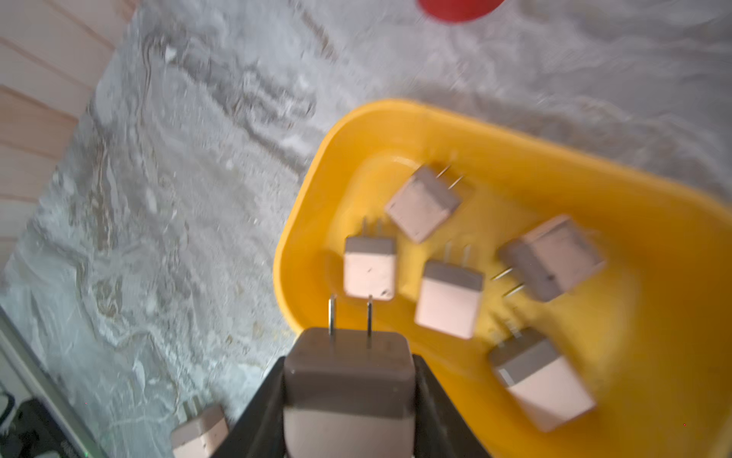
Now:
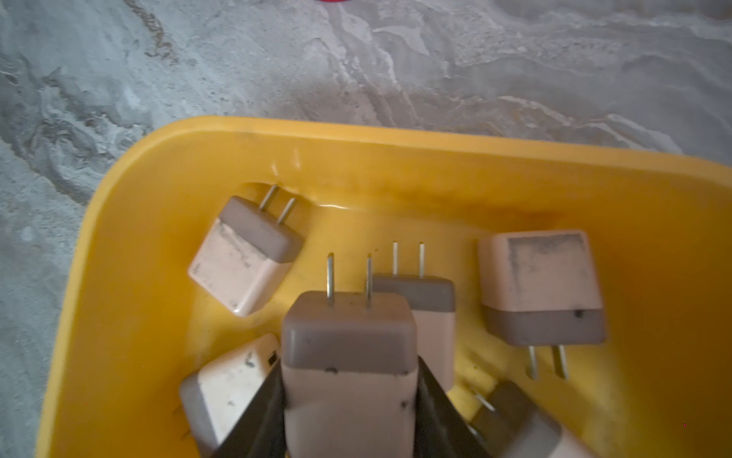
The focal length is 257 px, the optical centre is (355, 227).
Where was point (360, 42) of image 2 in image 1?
[469, 52]
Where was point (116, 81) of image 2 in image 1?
[293, 70]
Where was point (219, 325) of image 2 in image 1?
[353, 233]
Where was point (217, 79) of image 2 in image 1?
[363, 73]
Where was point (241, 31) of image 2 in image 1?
[382, 41]
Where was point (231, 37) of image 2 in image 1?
[375, 45]
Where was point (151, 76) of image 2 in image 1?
[317, 68]
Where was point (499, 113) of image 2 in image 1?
[571, 109]
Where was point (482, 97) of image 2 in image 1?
[560, 96]
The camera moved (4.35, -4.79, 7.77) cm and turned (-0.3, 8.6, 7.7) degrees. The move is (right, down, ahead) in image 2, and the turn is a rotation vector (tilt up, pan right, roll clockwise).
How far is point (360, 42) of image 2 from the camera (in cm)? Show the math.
Match in image 1: (469, 52)
Lens distortion: small, but non-square pixels can throw off triangulation
Estimated depth ≈ 16.3 cm
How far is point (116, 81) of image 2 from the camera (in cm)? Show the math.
Match in image 1: (293, 70)
Lens distortion: small, but non-square pixels can throw off triangulation
Estimated depth ≈ 18.3 cm
